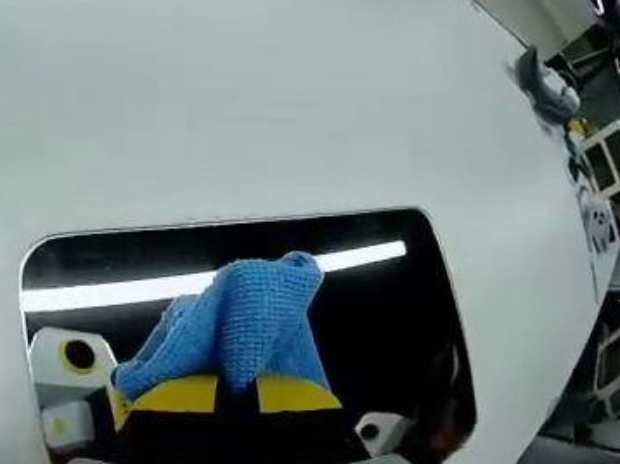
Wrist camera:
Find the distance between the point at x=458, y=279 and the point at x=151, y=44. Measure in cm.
Roughly 25.0 centimeters.
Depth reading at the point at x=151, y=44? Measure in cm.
Its depth is about 17.2 centimeters.
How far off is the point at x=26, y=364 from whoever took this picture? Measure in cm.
Looks like 9.4 centimeters.
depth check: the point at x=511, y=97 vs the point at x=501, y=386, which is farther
The point at x=511, y=97, by depth.
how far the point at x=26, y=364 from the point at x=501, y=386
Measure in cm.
Roughly 30.8 centimeters.
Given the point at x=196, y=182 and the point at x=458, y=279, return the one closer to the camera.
The point at x=196, y=182, by the look of it.
